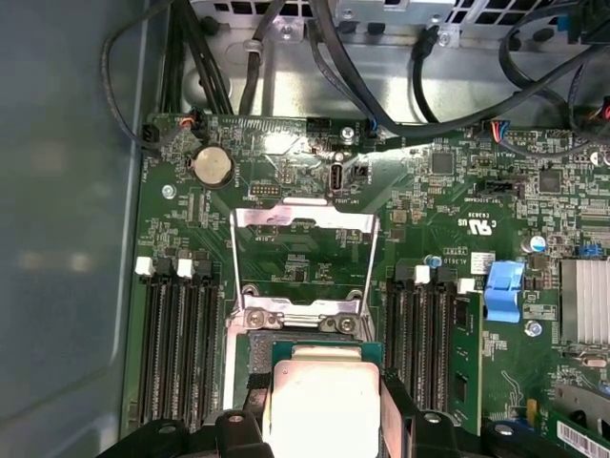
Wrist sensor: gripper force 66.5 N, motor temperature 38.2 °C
Prompt: Distance of pixel <373, 73> relative to pixel <325, 327>, in inches? Leave out the unit.
Response: 5.8

Prompt: how far is pixel <178, 95> from pixel <516, 100> in real life
Measure in inches. Leave out the unit.
Response: 7.3

Prompt: Assess if the spot at pixel <302, 218> is at a larger distance from the camera than pixel <90, 23>. (Y/N)
Response: Y

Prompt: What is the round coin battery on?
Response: The round coin battery is on the green motherboard.

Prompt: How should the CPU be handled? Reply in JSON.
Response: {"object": "CPU", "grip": "hold by the edges", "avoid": "touching the contacts underneath"}

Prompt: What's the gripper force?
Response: 66.5 N

Prompt: Measure the straight-line distance from pixel <90, 23> to the spot at pixel <302, 218>. Measure in inches. Leave out the unit.
Response: 5.0

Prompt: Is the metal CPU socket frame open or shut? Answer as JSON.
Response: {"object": "CPU socket frame", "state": "open"}

